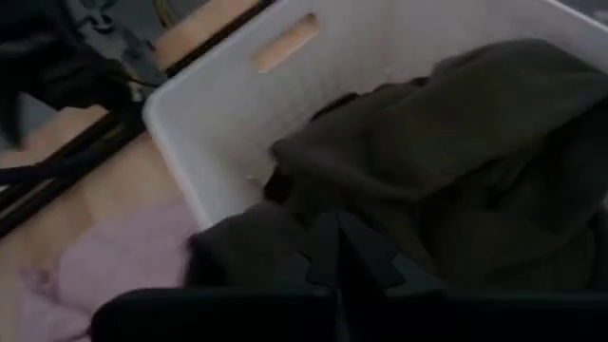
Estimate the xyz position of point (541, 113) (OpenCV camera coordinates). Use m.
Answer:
(0.157, -0.039, 0.203)

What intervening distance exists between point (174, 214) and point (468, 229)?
301 millimetres

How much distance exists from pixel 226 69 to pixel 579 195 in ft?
0.98

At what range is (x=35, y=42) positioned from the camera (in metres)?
0.27

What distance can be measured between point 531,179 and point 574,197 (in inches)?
1.06

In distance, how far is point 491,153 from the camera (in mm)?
205

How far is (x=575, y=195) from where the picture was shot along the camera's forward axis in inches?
8.30

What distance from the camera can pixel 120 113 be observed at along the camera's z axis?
0.51m

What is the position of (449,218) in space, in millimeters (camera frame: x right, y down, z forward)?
(108, 35, 230)

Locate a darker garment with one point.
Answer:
(237, 252)

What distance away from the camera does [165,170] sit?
51.7 cm

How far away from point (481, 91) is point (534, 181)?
7.9cm

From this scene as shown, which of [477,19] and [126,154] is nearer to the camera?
[477,19]

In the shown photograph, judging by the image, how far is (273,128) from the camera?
385mm

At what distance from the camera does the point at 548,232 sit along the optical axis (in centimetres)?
21.1

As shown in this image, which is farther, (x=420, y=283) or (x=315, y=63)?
(x=315, y=63)

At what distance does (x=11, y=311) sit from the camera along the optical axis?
494 millimetres
